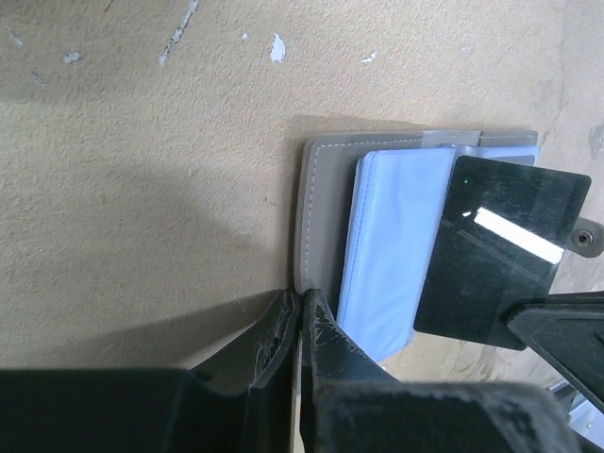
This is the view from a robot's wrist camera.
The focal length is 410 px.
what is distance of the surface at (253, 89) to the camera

Looks like 118 mm.

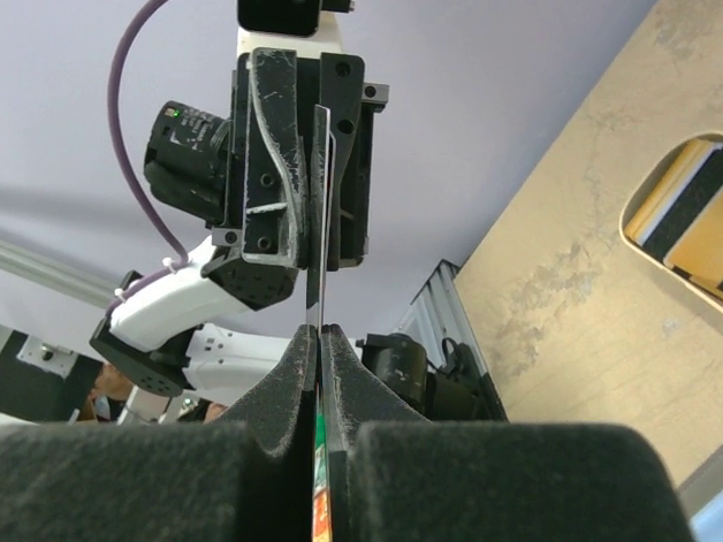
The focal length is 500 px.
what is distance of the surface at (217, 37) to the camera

Looks like 626 mm.

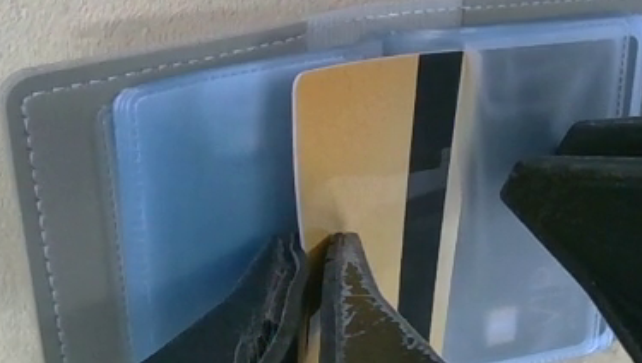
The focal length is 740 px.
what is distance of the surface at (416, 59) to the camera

Looks like 156 mm.

